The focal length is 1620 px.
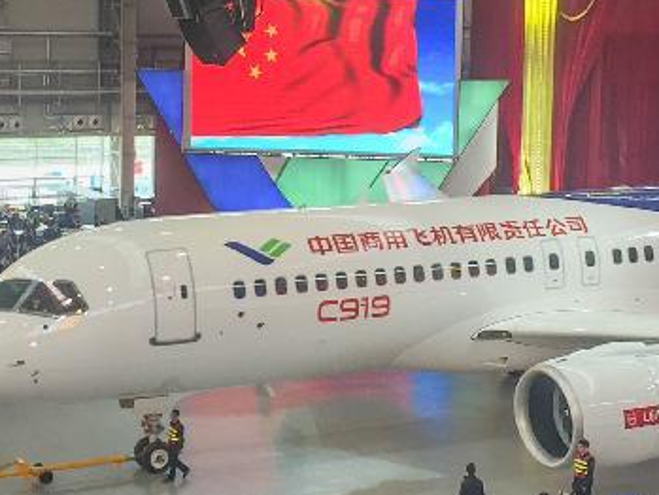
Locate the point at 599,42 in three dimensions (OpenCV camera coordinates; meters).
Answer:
(6.93, -5.26, 41.31)

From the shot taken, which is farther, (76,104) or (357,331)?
(76,104)

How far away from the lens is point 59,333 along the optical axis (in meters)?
19.9

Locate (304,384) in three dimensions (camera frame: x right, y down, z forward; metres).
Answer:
(-0.41, 2.28, 27.01)

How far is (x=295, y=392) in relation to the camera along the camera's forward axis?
2627 centimetres

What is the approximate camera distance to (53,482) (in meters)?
20.9

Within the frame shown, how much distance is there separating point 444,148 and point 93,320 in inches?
878

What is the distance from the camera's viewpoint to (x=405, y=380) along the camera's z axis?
27.2 metres

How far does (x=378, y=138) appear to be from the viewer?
1613 inches

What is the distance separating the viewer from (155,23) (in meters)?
44.6

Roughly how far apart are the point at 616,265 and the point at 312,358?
5.15 m

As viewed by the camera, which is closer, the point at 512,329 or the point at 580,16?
the point at 512,329

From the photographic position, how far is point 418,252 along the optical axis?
22.4 meters

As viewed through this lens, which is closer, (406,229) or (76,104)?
(406,229)

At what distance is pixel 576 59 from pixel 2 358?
25.1 m

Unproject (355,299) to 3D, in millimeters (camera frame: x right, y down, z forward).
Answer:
(357, 697, 21721)

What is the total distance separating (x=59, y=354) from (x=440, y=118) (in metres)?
22.4

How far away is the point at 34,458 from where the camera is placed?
22049 mm

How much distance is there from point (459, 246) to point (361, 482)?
12.7ft

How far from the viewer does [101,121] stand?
1735 inches

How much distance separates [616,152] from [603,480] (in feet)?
69.3
